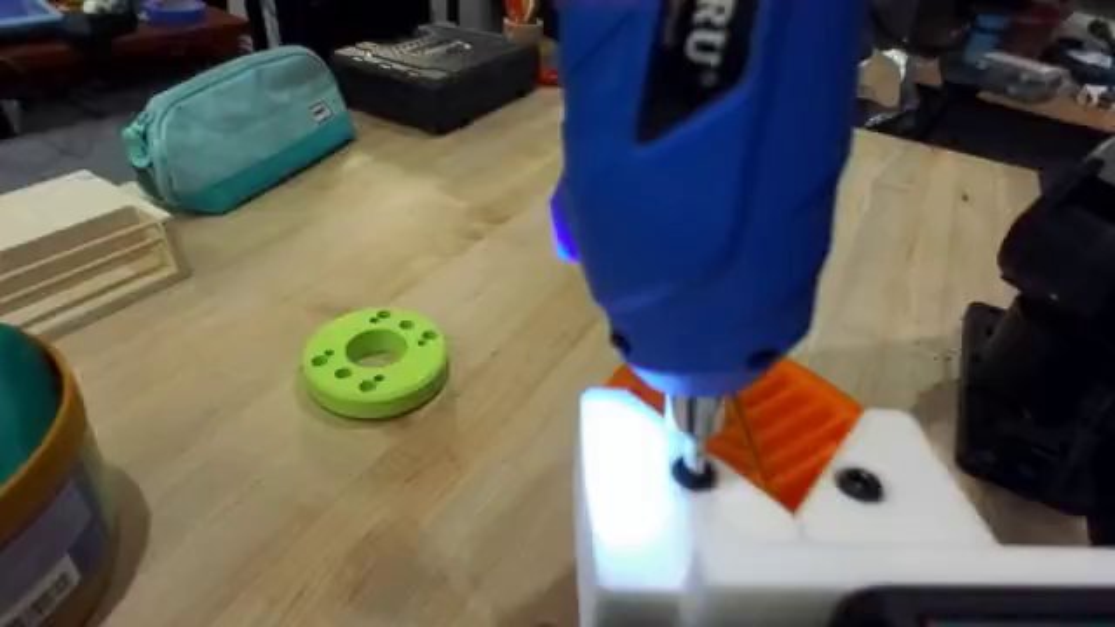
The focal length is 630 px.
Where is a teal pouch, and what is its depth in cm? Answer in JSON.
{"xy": [241, 124], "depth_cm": 55.6}
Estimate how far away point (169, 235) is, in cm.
45.0
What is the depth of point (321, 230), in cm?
54.0
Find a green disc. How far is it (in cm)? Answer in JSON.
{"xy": [377, 354], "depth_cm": 41.9}
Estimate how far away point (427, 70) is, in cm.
70.8
